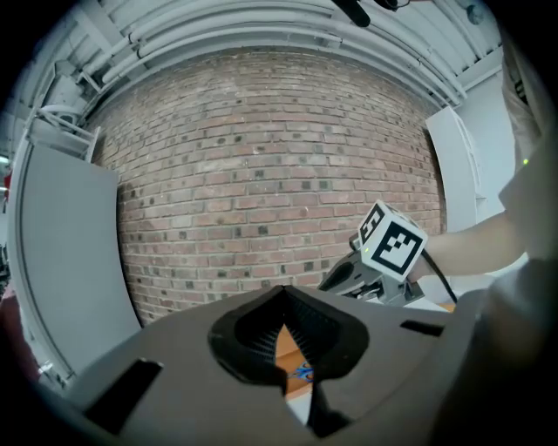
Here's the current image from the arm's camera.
The container at (282, 342) is how far from the camera? ~31.8 centimeters
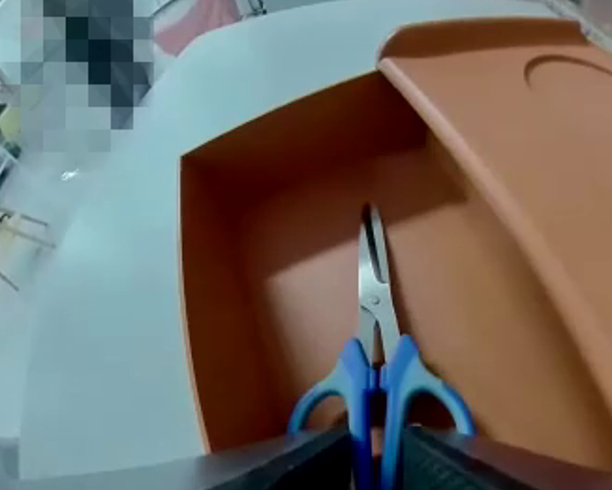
The spot at (128, 425) is how far from the camera? ~17.4 centimeters
